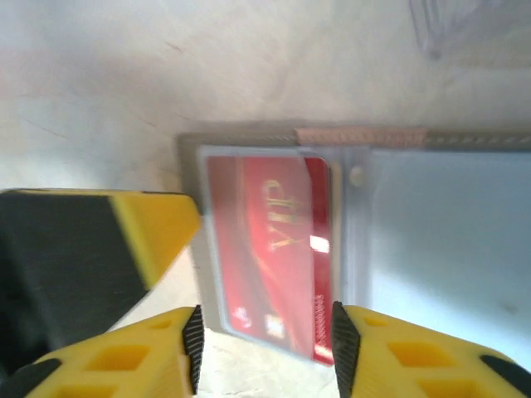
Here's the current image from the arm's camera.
Question: I need the offset from my fingertips to the red credit card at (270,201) along my own left/right, up/down and forward/back axes. In mm, please. Return JSON. Use signs: + is right and down and forward.
Answer: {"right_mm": 2, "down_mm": -17, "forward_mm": 44}

